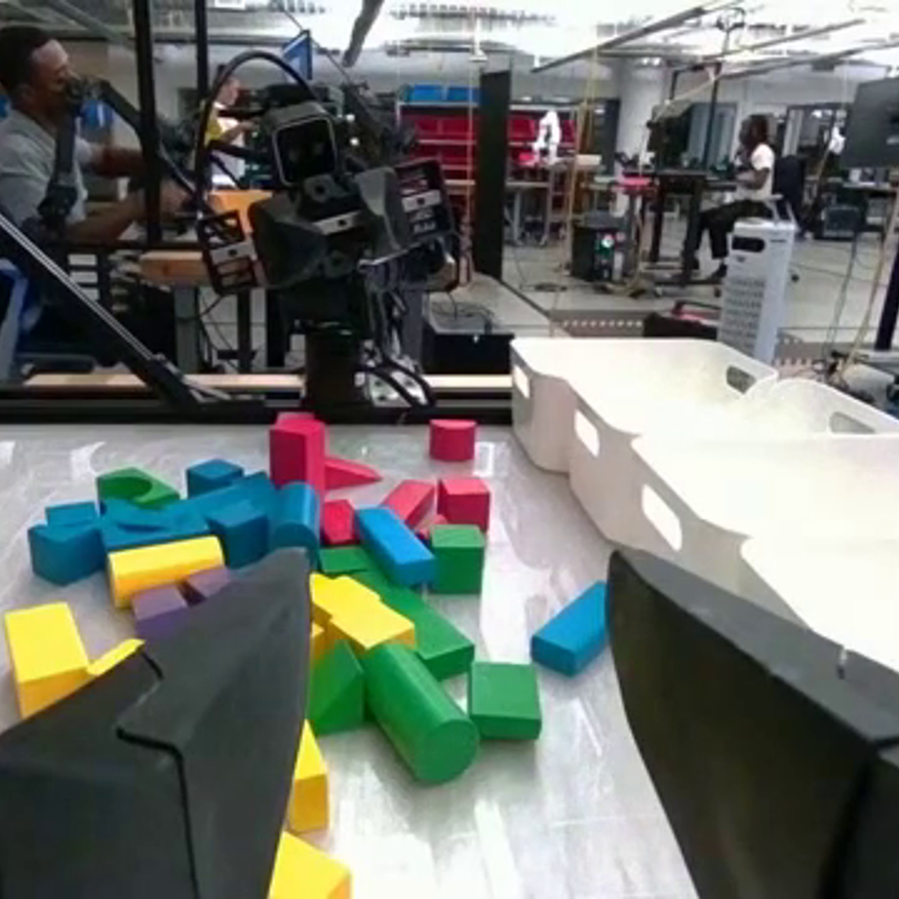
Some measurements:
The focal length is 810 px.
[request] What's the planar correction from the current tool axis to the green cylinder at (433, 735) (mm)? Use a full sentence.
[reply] The alignment correction needed for the green cylinder at (433, 735) in the gripper's own frame is 12 mm to the right and 162 mm down.
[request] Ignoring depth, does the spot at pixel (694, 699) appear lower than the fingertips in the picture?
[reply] Yes.
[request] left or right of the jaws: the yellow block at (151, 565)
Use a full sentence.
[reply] For alignment with the yellow block at (151, 565), the direction of travel is left.
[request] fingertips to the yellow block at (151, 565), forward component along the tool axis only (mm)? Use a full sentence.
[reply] Counting only the direction the gripper points, the yellow block at (151, 565) is ahead of the jaw tips by 293 mm.
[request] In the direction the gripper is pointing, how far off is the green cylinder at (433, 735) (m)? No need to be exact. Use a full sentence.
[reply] Only counting the approach direction, the green cylinder at (433, 735) is forward of the fingertip plane by 0.16 m.
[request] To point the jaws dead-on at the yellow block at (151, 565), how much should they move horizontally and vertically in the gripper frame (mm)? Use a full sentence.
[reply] To line the gripper up with the yellow block at (151, 565) in its own frame, it should move 133 mm to the left and 158 mm down.
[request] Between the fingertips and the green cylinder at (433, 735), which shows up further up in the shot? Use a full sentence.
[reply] The fingertips are further up in the shot.
